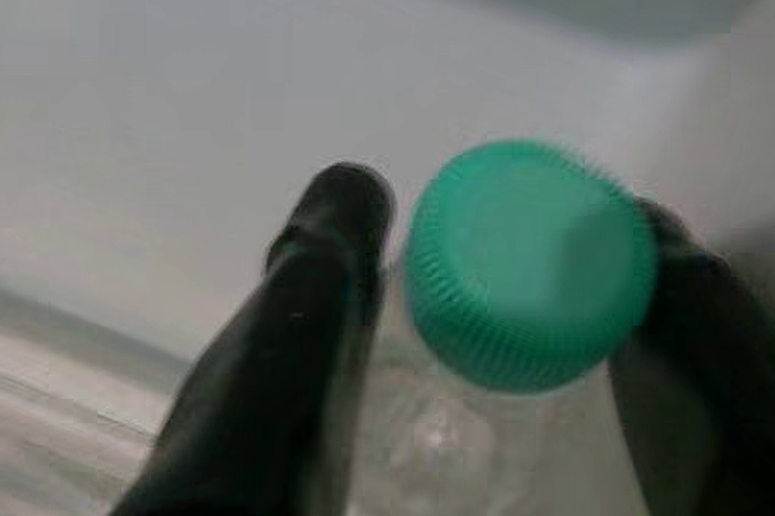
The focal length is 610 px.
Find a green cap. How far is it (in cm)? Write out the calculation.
Location: (530, 264)
Endpoints: (423, 193), (620, 340)
Apparent span = sqrt((620 - 423)^2 + (340 - 193)^2) = 246 px
Real span: about 3.1 cm
Depth = focal length * real span / apparent span = 610 * 3.1 / 246 = 7.7 cm
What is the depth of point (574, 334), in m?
0.074
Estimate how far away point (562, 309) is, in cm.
7.4
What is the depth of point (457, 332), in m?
0.075
